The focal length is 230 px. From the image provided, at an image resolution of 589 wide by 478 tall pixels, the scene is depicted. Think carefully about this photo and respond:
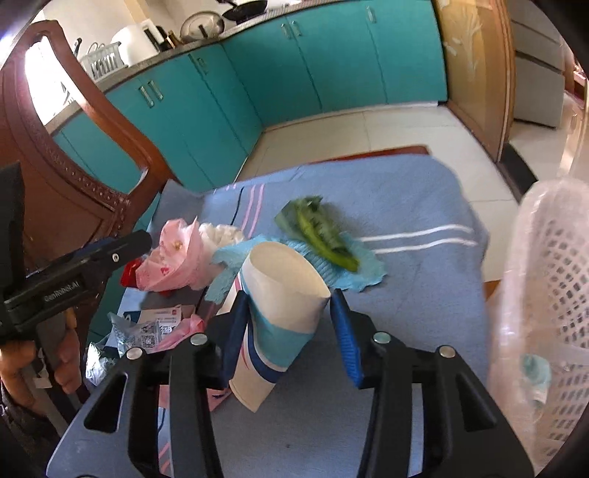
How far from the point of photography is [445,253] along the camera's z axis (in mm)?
151

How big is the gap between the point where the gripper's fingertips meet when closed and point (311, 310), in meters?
0.025

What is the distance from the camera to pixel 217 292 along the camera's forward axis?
0.177 metres

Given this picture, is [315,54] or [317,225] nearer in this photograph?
[317,225]

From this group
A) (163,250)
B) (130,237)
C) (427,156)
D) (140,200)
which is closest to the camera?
(130,237)

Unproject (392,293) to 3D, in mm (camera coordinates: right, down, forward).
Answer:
(76, 42, 155)

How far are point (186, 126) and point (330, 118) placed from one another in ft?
2.950

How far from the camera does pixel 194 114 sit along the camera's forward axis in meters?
0.826

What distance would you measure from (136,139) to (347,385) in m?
0.422

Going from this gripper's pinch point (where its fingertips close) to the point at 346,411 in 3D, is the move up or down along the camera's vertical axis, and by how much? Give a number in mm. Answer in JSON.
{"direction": "down", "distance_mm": 79}

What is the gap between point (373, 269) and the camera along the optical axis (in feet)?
0.564

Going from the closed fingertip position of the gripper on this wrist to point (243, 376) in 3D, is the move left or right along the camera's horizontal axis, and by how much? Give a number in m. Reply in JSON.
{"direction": "left", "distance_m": 0.028}

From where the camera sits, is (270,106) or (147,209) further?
(270,106)

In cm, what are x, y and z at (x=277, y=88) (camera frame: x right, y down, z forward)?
(-9.4, -94.1, 119.6)

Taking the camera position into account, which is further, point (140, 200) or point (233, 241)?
point (140, 200)

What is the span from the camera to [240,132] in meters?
1.171

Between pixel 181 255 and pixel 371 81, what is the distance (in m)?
1.416

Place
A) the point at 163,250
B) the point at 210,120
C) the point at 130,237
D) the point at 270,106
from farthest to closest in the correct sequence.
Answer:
the point at 270,106 > the point at 210,120 > the point at 163,250 > the point at 130,237

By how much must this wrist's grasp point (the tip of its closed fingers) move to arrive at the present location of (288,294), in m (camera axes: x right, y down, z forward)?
(-0.003, -0.011, -0.027)

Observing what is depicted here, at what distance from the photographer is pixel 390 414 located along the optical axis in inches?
1.65

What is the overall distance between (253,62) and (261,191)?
1281 millimetres

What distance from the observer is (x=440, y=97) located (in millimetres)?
995

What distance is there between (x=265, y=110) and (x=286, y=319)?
5.025ft

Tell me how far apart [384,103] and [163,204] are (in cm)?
139.3

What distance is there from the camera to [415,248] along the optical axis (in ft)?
0.549

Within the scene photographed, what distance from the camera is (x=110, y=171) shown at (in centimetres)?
48.5

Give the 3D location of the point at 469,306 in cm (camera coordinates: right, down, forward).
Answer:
(12.6, 4.8, 11.9)
